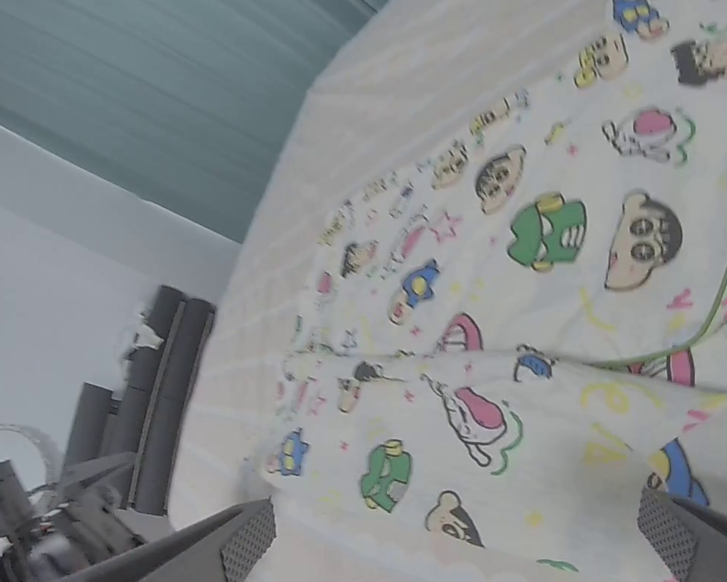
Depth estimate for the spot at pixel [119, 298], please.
81.7 inches
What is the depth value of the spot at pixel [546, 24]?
12.2 inches
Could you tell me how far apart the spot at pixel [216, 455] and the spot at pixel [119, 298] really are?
75.7 inches
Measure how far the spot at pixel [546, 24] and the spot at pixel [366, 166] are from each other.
11.0 inches
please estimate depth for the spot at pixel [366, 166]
20.0 inches
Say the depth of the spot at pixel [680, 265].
5.2 inches
